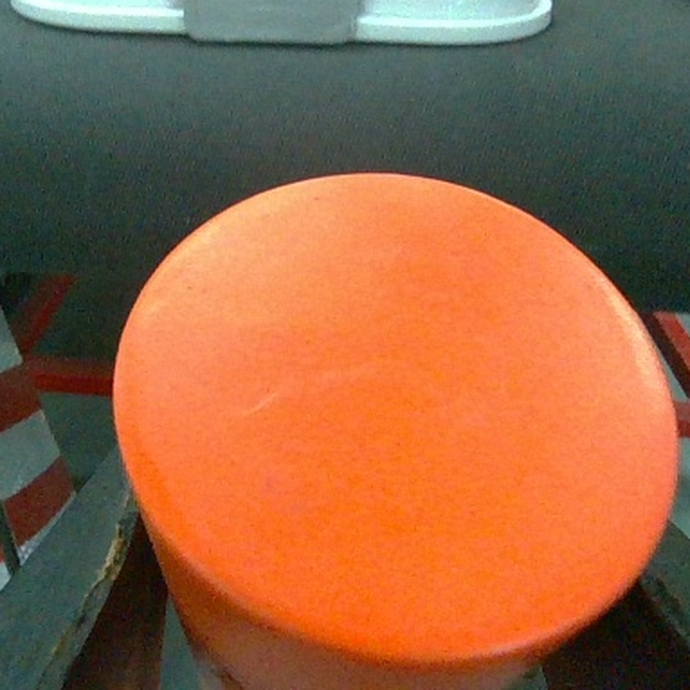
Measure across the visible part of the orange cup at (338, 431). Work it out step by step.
True size ≈ 4.6 cm
Edges: (116, 431), (676, 431)
Size in the image = 676 - 116 = 560 px
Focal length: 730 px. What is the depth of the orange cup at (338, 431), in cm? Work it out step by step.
Distance = focal length × true size / size in the image = 730 × 4.6 / 560 = 6.0 cm
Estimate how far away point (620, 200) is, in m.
0.23
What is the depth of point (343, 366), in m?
0.06
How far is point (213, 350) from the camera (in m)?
0.06
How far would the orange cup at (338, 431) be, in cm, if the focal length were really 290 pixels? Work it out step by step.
Distance = focal length × true size / size in the image = 290 × 4.6 / 560 = 2.4 cm
